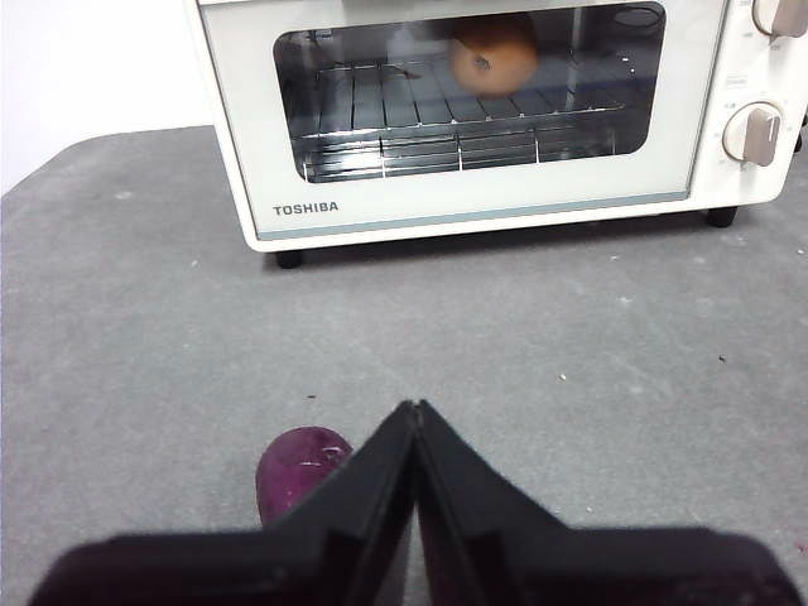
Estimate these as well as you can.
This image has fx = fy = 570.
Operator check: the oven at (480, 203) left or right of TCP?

right

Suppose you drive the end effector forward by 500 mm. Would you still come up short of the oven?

no

